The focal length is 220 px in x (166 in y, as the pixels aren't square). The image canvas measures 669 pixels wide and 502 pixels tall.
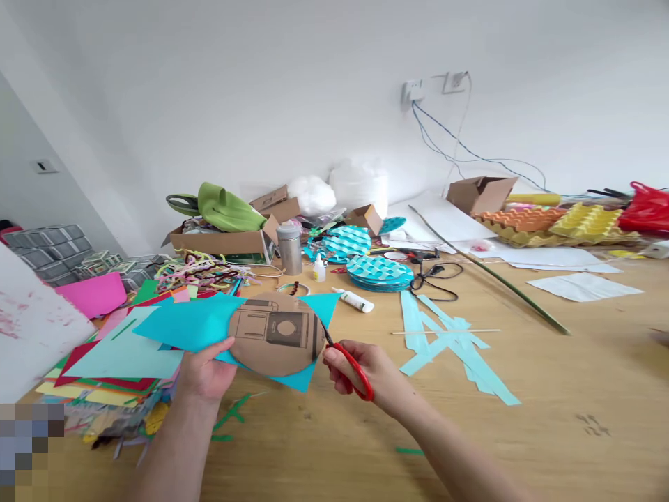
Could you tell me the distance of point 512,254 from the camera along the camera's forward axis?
2.843ft

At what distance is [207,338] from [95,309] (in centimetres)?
45.5

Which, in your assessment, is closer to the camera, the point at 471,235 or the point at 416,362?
the point at 416,362

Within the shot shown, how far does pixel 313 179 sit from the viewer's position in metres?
1.044

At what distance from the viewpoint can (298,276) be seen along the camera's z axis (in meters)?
0.675

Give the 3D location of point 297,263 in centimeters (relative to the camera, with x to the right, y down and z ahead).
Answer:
(-11.6, 5.0, 67.2)

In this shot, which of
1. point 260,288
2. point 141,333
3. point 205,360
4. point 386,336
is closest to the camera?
point 205,360

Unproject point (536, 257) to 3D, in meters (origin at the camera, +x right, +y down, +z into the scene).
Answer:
(0.588, 0.027, 0.850)

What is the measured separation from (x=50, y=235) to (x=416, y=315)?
1142 mm

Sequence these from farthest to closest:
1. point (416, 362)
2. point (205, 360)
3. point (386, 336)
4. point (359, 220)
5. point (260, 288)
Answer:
point (359, 220) > point (260, 288) > point (386, 336) > point (416, 362) > point (205, 360)

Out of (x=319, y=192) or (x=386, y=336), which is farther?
(x=319, y=192)

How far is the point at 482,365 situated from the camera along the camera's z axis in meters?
0.436

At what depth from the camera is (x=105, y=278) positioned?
526 millimetres

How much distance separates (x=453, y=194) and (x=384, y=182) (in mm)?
311

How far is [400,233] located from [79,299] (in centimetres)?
111.2

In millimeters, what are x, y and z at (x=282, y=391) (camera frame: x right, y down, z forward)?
(-83, 300, 344)

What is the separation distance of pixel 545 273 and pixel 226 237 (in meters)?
0.898

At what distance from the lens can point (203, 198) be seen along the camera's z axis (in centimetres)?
51.9

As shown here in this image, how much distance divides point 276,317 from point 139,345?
35.4 centimetres

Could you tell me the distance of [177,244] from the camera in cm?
62.5

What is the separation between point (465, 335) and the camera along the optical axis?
49.6cm

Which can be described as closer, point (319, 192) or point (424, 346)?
point (424, 346)

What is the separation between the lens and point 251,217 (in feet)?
2.063
